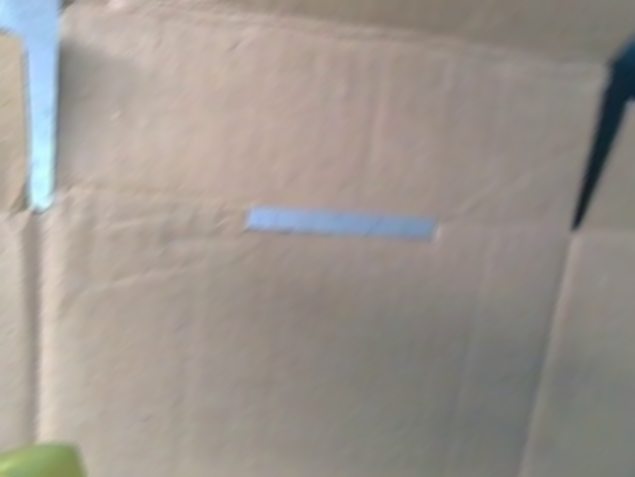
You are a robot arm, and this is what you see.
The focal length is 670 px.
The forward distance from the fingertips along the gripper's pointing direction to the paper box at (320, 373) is 9.5 centimeters.
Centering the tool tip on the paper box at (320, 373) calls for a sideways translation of 2.3 centimeters to the left.
